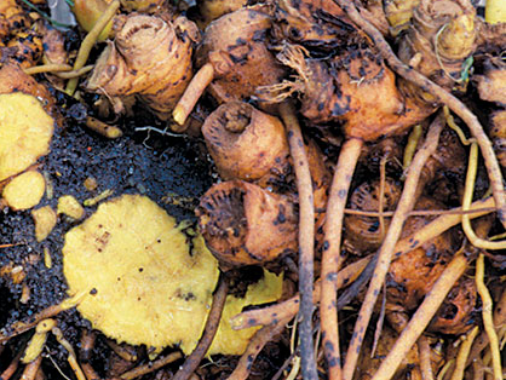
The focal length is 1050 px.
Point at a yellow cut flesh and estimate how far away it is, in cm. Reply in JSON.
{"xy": [150, 280], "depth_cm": 54.0}
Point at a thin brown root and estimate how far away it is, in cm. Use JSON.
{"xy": [332, 293], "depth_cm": 47.7}
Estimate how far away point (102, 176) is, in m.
0.557
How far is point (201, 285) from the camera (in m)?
0.542
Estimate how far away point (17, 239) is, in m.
0.536
